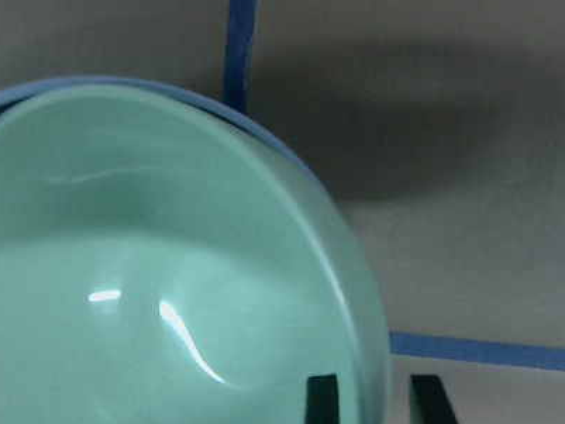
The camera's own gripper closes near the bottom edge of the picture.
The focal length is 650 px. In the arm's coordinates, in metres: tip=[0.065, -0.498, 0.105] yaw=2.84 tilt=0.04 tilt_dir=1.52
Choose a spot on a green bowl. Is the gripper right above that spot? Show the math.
Green bowl: pixel (135, 320)
Where the gripper would land: (371, 401)
Gap right in the picture ≈ -0.082 m
Gap up in the picture ≈ -0.005 m (as if seen from straight overhead; perspective puts the point's pixel above the landing spot)
Picture right, in the arm's axes = (cos(yaw), sin(yaw)) = (cos(2.84), sin(2.84)) = (-0.955, 0.297)
Picture up, in the arm's axes = (-sin(yaw), cos(yaw)) = (-0.297, -0.955)
Move = gap right * picture right + gap up * picture up = -0.082 * (-0.955, 0.297) + (-0.005) * (-0.297, -0.955) = (0.080, -0.020) m
New position = tip + move = (0.065, -0.498) + (0.080, -0.020) = (0.145, -0.518) m
Length of the move = sqrt(0.080^2 + (-0.020)^2) = 0.082 m
Lined up (within 0.02 m)? 0.082 >= 0.02, so no
